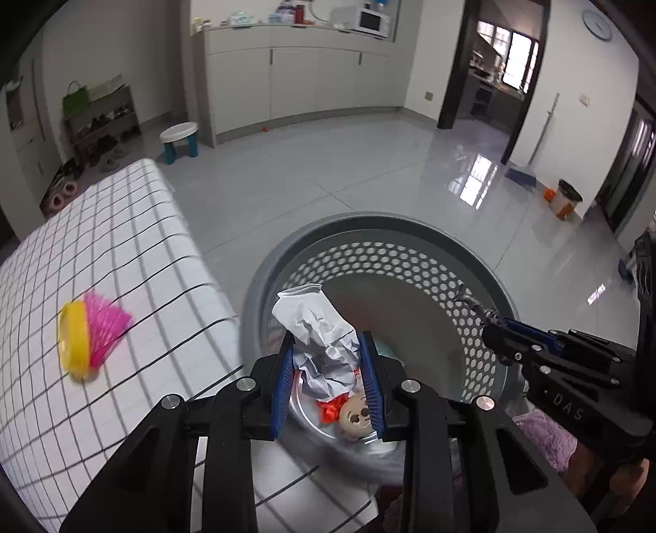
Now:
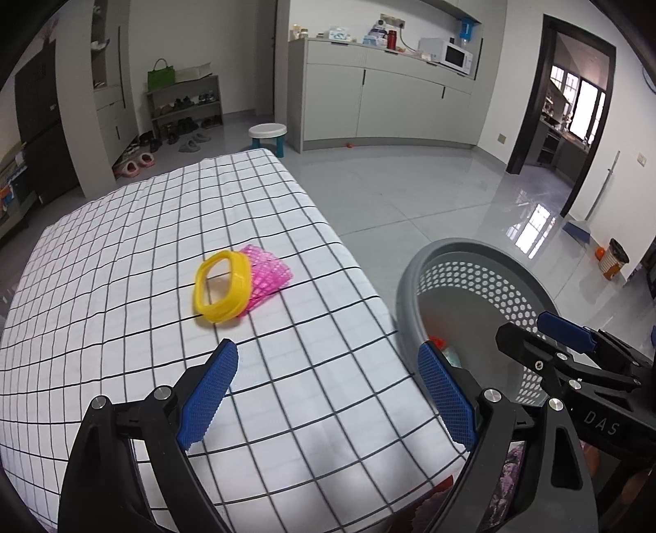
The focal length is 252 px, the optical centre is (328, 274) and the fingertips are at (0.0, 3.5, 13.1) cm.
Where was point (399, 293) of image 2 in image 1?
[246, 308]
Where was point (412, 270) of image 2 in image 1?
[261, 272]
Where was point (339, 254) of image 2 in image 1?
[187, 272]
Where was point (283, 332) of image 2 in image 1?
[130, 380]
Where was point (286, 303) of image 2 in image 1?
[132, 345]
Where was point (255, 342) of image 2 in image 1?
[109, 395]
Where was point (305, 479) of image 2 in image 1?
out of view
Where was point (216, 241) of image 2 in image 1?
[83, 283]
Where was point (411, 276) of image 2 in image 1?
[258, 281]
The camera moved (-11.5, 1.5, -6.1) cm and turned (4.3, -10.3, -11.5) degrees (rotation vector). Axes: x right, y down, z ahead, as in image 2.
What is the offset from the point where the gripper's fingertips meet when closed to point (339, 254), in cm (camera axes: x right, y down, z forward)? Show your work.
Match in image 1: (187, 272)
Lens distortion: too large to triangulate
Depth by eye ≈ 31.0 cm
Right of the camera = (x - centre x) × depth / focal length = (339 - 328) × 31.0 / 252 = 1.4 cm
Down from the camera = (y - centre y) × depth / focal length = (254 - 274) × 31.0 / 252 = -2.5 cm
From the fingertips = (right, down, depth) - fingertips = (1.4, -2.5, 31.0) - (0.0, 3.5, 13.1) = (1.4, -6.0, 17.9) cm
Between the fingers? no
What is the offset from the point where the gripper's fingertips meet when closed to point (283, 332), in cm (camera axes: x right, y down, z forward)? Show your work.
Match in image 1: (130, 380)
Lens distortion: too large to triangulate
Depth by eye ≈ 23.7 cm
Right of the camera ≈ -4.3 cm
Down from the camera ≈ 5.6 cm
From the fingertips = (right, down, depth) - fingertips = (-4.3, 5.6, 23.7) - (0.0, 3.5, 13.1) = (-4.3, 2.1, 10.6) cm
Between the fingers? no
